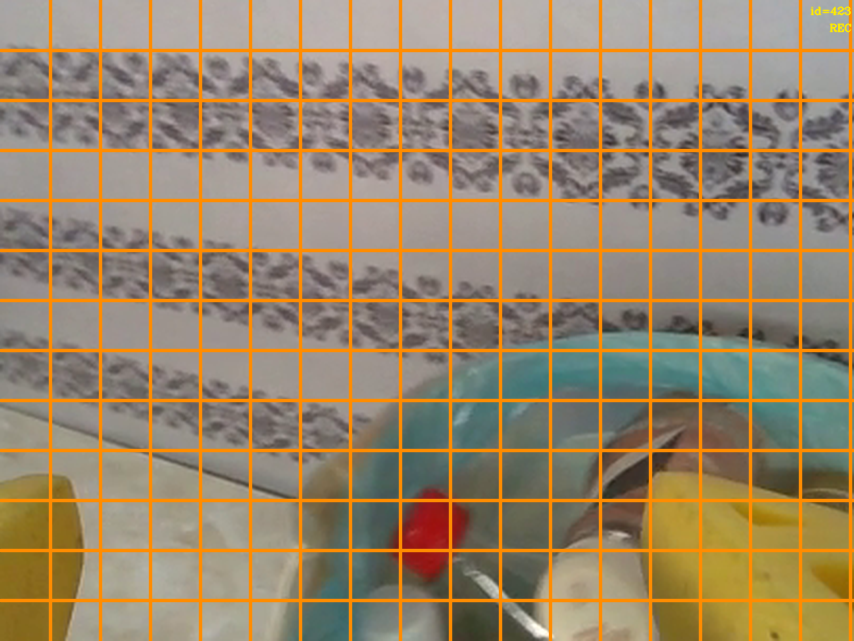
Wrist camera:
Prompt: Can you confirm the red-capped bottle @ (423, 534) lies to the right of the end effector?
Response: yes

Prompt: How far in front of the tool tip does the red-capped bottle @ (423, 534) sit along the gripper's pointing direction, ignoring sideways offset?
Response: 0.148 m

